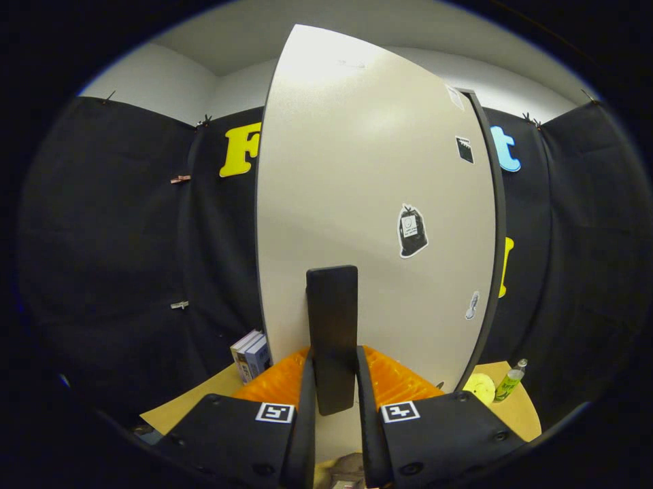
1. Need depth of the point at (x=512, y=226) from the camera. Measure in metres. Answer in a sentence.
It's about 0.678 m away.
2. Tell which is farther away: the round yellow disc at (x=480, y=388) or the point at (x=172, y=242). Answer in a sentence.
The point at (x=172, y=242) is further.
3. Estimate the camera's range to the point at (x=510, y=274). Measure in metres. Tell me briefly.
0.696 m or so.
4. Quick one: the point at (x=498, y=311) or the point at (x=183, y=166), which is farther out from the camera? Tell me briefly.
The point at (x=183, y=166), I'd say.
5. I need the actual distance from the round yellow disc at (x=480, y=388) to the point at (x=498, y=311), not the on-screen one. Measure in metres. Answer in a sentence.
I get 0.486 m.
